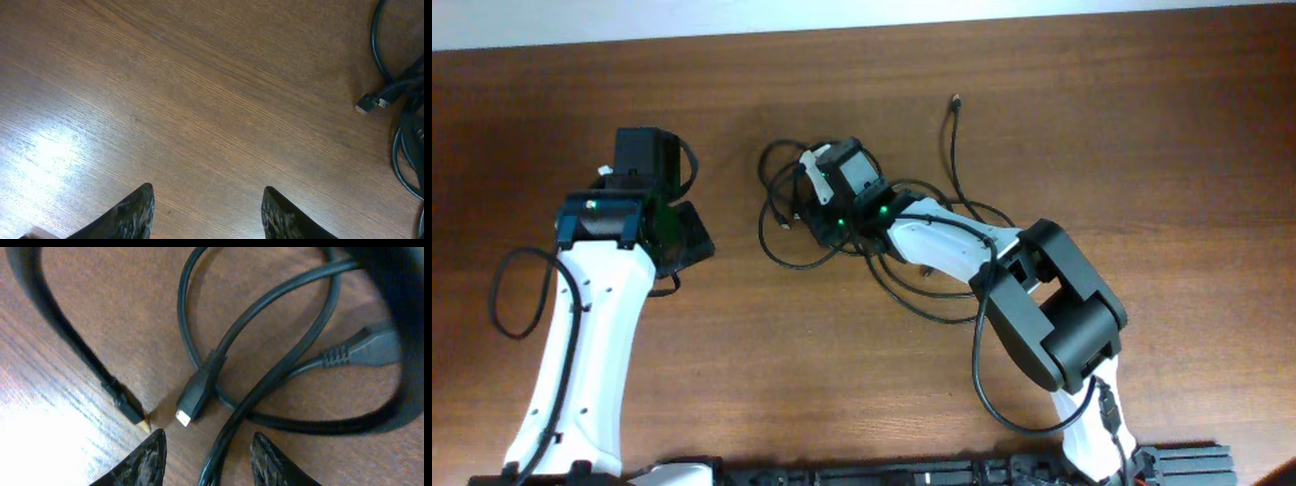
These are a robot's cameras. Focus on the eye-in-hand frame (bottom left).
[request] What about the gold-tipped plug @ 129,407, within 12 cm of the jaw tips?
[reply] yes
[request] What is the separation between the fingertips and the silver-tipped plug @ 192,405?
[reply] 2.8 cm
